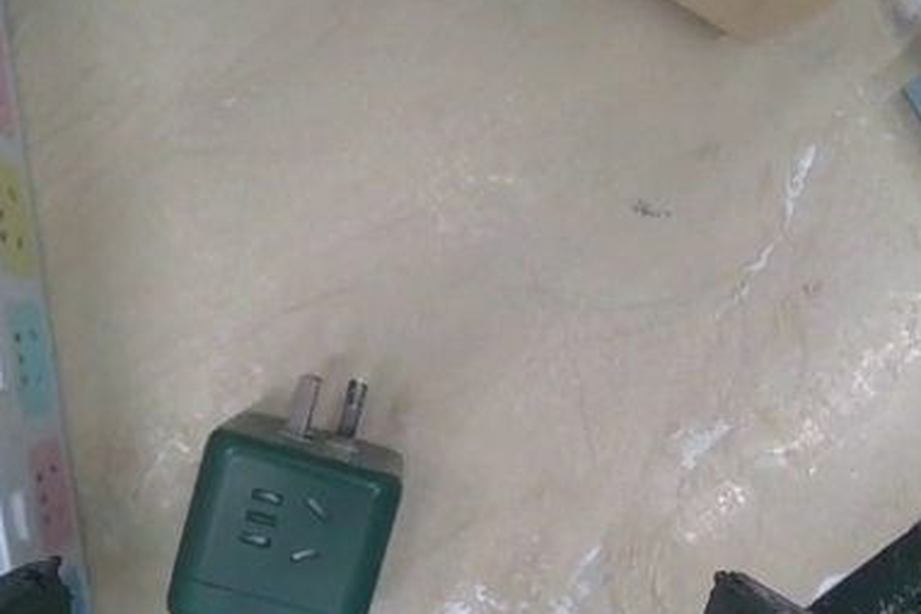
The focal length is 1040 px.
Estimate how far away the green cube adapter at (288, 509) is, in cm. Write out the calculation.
True size ≈ 5.6 cm
Edge pixels: (194, 484), (390, 537)
Size in the image = √((390 − 194)² + (537 − 484)²) = 203 px
Distance from the camera = focal length × true size ÷ size in the image = 1040 × 5.6 ÷ 203 = 28.7 cm
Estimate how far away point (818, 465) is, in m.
0.35
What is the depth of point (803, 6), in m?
0.27
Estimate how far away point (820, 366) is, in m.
0.34
